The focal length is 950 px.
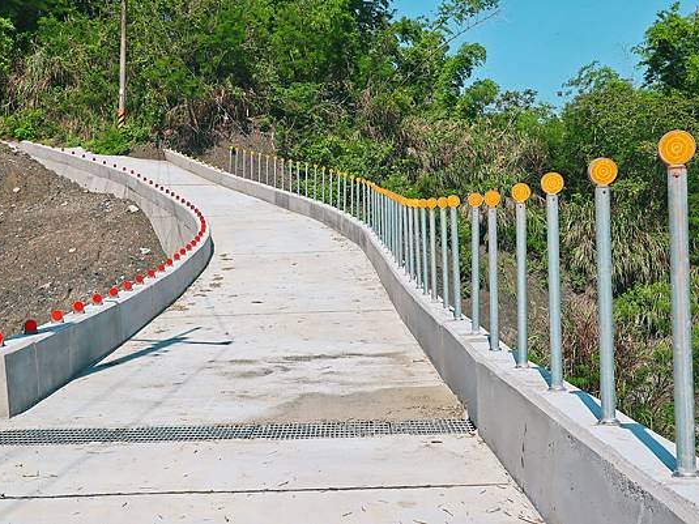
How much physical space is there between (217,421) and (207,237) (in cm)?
1144

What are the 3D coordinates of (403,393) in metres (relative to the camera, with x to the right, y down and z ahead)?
(0.44, 1.07, 7.73)

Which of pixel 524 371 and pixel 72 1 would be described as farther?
pixel 72 1

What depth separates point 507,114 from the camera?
157 ft

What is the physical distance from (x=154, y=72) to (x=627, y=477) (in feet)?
124

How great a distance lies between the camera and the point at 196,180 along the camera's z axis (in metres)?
32.5

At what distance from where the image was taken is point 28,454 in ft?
20.0

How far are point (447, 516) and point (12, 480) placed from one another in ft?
8.47

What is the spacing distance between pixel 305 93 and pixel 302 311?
28130 millimetres

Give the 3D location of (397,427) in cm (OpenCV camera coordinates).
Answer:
(34, 116, 662)

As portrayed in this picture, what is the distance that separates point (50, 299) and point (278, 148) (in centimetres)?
1750

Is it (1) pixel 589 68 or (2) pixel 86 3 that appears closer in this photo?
(1) pixel 589 68

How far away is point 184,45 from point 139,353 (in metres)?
32.0

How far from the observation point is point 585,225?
2904 cm

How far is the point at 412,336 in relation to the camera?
34.8 feet

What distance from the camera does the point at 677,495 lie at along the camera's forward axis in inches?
121

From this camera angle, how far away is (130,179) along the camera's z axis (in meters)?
29.1

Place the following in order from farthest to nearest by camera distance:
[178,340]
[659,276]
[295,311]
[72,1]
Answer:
1. [72,1]
2. [659,276]
3. [295,311]
4. [178,340]

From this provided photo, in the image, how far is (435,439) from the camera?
6260mm

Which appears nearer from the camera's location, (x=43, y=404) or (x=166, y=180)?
(x=43, y=404)

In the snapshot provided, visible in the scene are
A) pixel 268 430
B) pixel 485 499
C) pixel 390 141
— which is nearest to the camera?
pixel 485 499

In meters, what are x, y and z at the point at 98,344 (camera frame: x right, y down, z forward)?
(-2.53, 0.83, 9.52)

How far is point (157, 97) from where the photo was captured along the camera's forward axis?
133ft
